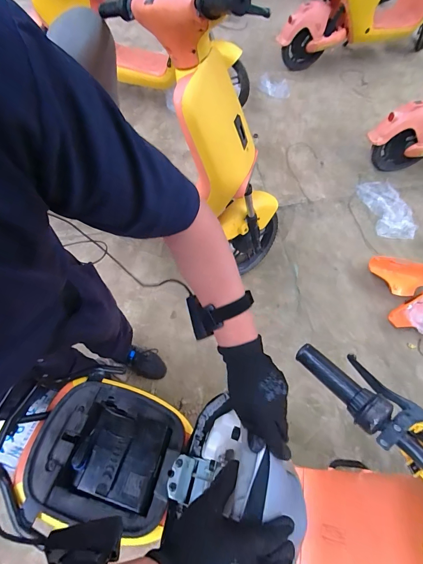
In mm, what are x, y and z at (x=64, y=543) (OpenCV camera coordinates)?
(-144, 253, 302)

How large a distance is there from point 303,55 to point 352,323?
6.671 feet

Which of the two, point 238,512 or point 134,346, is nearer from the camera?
point 238,512

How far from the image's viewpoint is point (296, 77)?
85.97 inches

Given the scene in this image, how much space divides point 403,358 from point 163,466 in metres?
1.255

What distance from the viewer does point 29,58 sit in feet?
0.504

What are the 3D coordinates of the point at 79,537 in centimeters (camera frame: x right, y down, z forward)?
(-13.3, 25.4, 30.9)

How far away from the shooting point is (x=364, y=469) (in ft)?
2.879

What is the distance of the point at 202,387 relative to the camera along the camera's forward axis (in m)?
1.346

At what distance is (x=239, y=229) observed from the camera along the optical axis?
1.214 meters

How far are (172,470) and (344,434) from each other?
96.9 centimetres

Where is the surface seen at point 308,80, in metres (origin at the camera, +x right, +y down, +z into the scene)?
(0.768, -1.615, 2.177)

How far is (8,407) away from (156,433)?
0.322 meters

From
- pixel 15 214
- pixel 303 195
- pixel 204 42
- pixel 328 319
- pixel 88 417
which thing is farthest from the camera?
pixel 303 195

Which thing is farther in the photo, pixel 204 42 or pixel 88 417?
pixel 88 417

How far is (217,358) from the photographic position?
1.371 m

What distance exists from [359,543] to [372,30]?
2.888 meters

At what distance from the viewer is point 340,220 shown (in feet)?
5.244

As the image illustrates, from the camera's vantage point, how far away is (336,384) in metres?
0.441

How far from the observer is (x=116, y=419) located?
0.706 meters

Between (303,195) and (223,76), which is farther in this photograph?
(303,195)

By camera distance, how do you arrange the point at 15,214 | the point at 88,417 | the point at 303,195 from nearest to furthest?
the point at 15,214, the point at 88,417, the point at 303,195

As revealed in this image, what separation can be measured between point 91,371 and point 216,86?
82.1 centimetres
